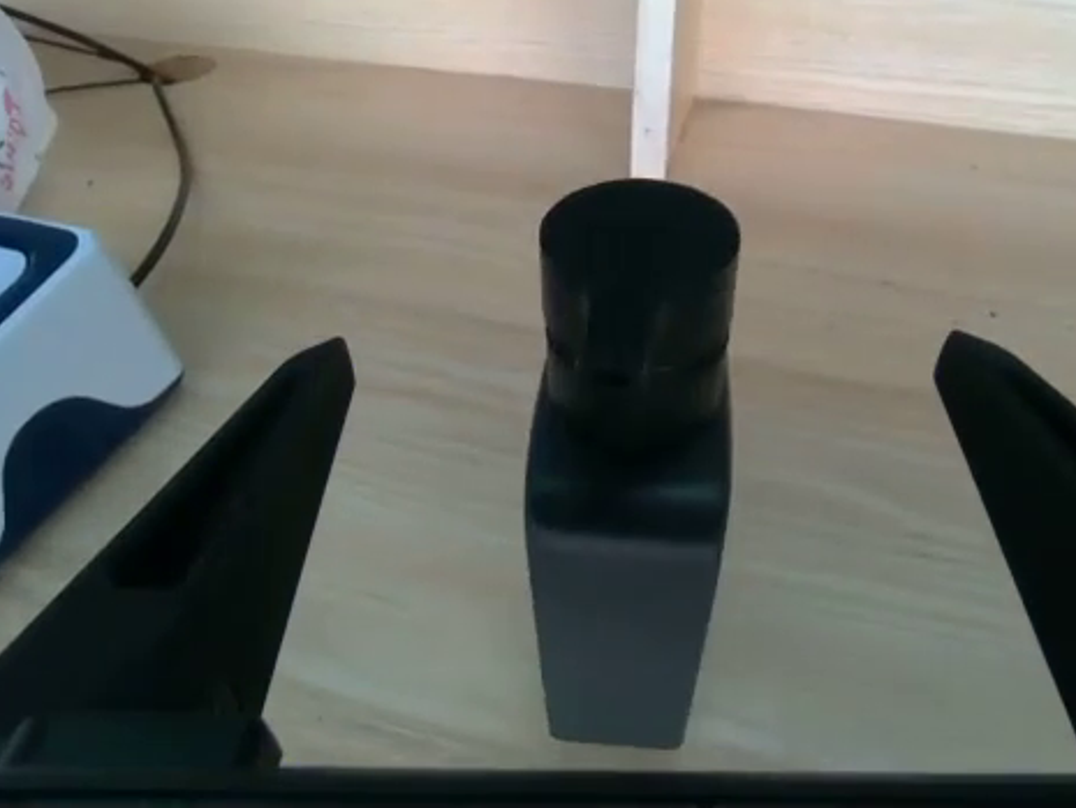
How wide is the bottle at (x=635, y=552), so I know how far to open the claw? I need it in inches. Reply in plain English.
A gripper closing on the bottle at (x=635, y=552) needs an opening of about 1.3 in.
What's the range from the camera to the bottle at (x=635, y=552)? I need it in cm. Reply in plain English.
From where the picture was taken, the bottle at (x=635, y=552) is about 12.2 cm away.
